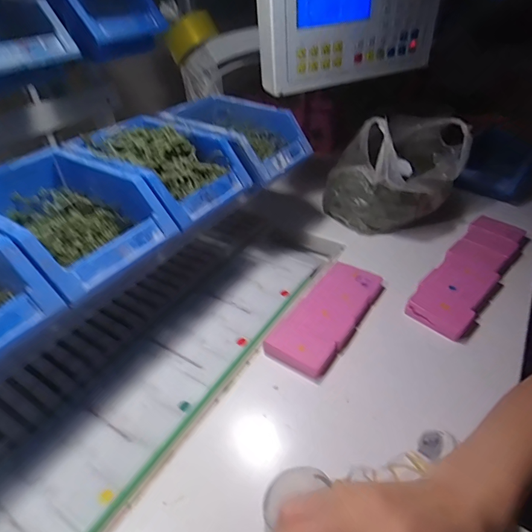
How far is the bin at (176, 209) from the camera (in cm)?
43.8
